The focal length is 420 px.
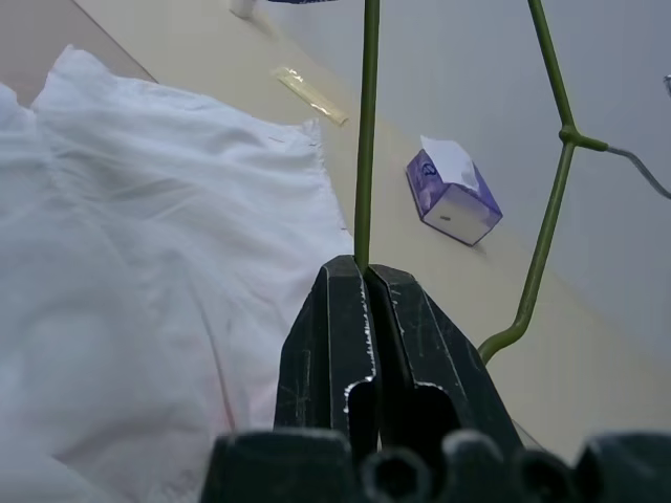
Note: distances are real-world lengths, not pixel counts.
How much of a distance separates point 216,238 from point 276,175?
5.10 inches

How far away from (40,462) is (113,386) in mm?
35

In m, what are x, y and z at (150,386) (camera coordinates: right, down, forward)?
(-0.079, 0.059, 0.181)

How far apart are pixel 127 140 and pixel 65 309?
164mm

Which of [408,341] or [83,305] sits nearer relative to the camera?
[408,341]

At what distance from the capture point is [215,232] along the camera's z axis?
292mm

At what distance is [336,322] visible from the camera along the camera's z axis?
67 mm

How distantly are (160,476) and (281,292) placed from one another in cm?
14.0

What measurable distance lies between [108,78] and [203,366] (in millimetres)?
303

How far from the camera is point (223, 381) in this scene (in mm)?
214

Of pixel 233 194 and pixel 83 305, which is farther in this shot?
pixel 233 194

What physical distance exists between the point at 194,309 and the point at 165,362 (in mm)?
42

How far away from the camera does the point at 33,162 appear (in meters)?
0.24

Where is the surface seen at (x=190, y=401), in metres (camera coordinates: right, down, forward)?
(-0.063, 0.068, 0.185)

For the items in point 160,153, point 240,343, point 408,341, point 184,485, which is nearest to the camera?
point 408,341

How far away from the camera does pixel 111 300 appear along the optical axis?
204 mm

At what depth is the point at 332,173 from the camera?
1.599 ft

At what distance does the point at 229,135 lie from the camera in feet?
1.29

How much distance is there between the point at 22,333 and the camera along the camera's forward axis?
175 mm

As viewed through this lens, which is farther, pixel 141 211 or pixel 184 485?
pixel 141 211

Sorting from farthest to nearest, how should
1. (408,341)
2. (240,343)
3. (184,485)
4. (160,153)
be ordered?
(160,153), (240,343), (184,485), (408,341)

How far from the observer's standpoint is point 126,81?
0.38 metres

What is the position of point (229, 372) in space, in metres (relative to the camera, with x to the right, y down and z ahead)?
(-0.054, 0.064, 0.219)
